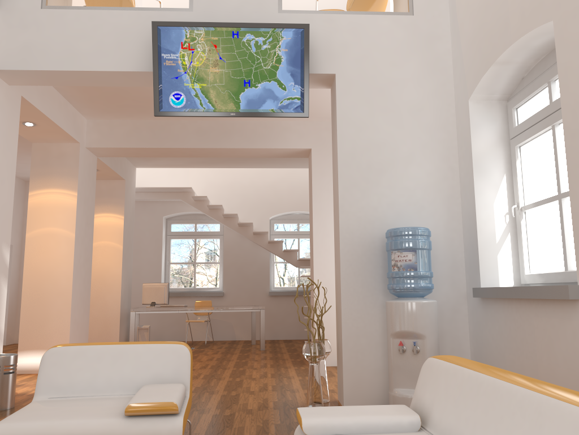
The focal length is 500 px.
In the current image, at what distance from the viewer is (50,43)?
4602 millimetres

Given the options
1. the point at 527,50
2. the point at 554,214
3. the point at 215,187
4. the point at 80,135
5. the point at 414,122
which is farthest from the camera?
the point at 215,187

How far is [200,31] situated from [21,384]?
14.0 ft

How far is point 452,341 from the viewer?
4.37 m

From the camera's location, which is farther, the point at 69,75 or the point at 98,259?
the point at 98,259

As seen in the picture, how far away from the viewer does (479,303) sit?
4185 mm

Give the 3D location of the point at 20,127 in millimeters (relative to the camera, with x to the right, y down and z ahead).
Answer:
(-3267, -1096, 6093)

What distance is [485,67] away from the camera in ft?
13.3

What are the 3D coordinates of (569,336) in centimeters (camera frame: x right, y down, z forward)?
(164, 70, 295)

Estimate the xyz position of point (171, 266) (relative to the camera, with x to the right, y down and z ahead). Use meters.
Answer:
(-3.00, 1.24, 12.74)

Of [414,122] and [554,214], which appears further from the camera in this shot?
[414,122]

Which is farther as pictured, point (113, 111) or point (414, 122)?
point (113, 111)

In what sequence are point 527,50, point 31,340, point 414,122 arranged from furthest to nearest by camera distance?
point 31,340
point 414,122
point 527,50

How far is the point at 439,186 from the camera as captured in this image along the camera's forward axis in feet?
15.0

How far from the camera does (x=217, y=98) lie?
4.50m

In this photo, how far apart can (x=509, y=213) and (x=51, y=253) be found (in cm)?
549

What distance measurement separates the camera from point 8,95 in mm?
4878

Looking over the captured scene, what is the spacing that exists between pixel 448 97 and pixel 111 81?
3.20 metres

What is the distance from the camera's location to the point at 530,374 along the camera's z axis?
133 inches

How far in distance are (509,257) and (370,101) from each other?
184 cm

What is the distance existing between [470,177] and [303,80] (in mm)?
1699

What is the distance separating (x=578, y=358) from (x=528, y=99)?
2169 millimetres

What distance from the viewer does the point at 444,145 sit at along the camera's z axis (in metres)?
4.64
